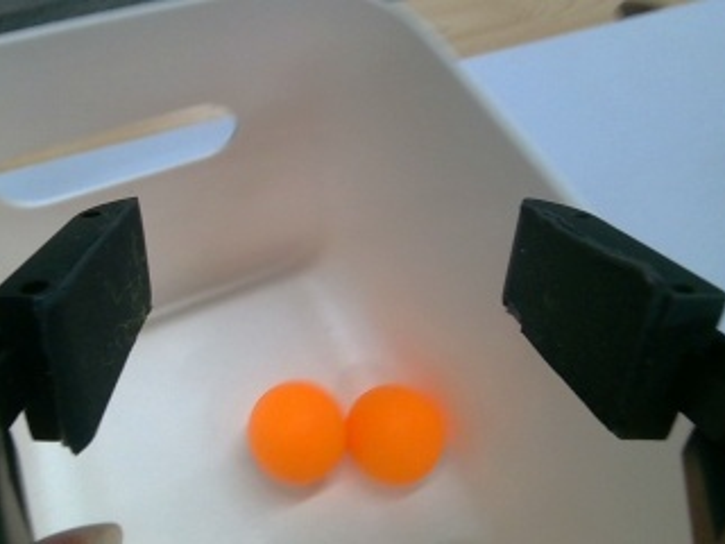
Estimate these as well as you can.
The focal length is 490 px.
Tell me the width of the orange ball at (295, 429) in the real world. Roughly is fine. 4 centimeters
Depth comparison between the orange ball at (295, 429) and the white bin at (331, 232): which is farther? the white bin
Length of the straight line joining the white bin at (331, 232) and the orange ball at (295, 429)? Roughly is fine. 9 centimeters
